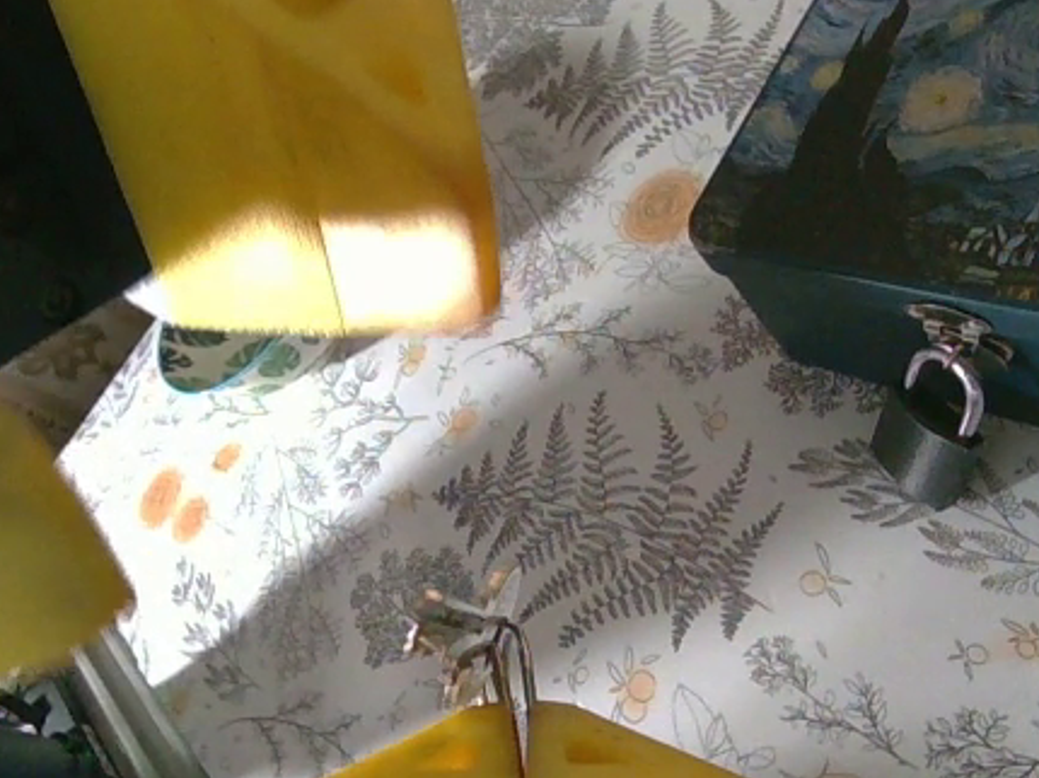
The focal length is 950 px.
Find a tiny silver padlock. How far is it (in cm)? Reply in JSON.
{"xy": [926, 438], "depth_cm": 27.1}
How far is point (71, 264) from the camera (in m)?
0.11
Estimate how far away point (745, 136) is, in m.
0.30
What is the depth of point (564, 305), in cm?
42.6
